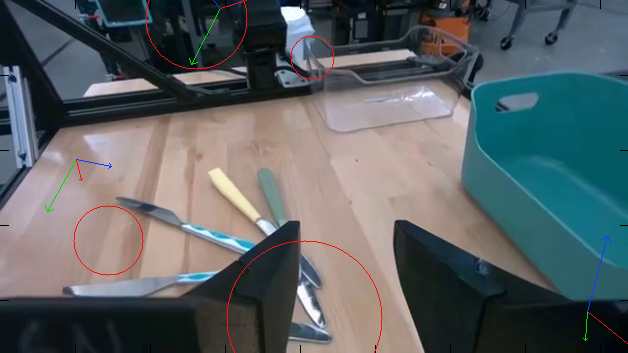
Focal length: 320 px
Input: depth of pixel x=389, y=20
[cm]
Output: 264.6
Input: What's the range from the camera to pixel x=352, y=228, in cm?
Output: 34.6
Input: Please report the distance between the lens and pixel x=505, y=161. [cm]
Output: 41.9
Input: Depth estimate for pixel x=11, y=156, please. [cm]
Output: 47.8
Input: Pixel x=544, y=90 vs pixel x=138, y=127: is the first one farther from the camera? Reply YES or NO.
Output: NO.
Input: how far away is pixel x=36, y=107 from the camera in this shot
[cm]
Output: 48.4
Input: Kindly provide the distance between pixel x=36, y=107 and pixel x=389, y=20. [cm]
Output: 269.0
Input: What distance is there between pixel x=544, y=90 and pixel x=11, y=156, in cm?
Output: 74.1
